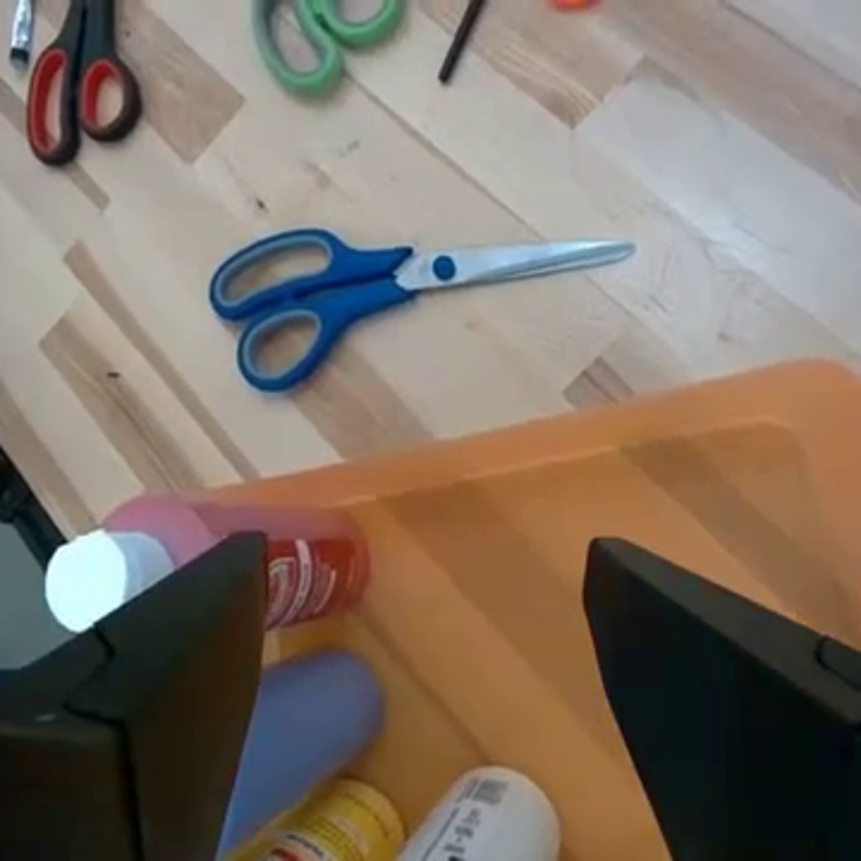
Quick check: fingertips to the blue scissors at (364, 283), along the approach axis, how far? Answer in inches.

10.7

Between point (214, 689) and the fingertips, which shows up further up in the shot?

the fingertips

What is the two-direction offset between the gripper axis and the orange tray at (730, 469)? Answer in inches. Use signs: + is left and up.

-5.4, -2.6

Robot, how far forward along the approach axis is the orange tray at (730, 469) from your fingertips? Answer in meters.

0.189

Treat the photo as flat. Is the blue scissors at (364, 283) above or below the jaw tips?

above

